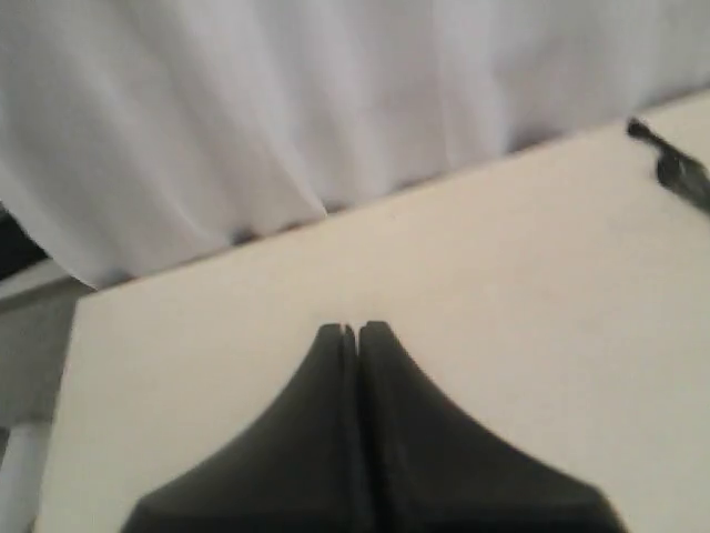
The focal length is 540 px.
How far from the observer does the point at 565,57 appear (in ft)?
1.61

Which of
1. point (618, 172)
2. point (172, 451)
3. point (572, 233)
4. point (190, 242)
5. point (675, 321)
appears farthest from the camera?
point (190, 242)

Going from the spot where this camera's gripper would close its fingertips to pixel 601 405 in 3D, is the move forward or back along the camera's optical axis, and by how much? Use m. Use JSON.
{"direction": "forward", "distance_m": 0.253}

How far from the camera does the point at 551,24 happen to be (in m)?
0.47

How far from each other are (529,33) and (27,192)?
1.463ft

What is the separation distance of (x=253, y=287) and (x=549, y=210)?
0.29 metres

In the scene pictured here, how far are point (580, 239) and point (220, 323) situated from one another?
0.33 m

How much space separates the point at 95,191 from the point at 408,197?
0.955 ft

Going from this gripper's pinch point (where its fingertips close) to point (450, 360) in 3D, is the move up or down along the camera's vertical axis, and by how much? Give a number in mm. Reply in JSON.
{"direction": "down", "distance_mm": 60}

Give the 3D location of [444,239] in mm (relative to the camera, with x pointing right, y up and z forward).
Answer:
(85, 2, 507)

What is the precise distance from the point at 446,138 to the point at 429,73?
7.6cm

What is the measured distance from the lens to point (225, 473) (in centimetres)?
6.2

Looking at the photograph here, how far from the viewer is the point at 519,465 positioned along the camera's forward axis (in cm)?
6.4

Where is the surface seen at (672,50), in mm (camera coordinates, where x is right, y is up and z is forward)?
(298, 178, 514)

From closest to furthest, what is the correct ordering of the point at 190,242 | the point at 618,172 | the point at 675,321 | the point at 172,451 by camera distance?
the point at 675,321
the point at 172,451
the point at 618,172
the point at 190,242

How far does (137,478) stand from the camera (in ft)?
1.41

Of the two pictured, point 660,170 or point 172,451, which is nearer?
point 172,451

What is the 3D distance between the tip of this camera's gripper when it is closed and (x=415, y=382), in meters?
0.03

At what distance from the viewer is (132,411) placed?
0.47 metres

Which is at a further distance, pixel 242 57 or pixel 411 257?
pixel 411 257

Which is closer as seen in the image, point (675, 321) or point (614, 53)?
point (675, 321)

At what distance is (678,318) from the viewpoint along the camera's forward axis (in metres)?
0.40

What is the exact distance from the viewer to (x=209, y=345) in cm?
49.8

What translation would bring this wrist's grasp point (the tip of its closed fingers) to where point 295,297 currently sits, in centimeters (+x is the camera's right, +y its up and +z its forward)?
(-5.5, -2.0, 38.8)

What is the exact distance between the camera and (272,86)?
44.5 centimetres

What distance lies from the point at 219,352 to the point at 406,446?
44.5 centimetres

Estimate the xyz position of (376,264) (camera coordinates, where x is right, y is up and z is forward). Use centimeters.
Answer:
(2.2, -2.2, 50.8)
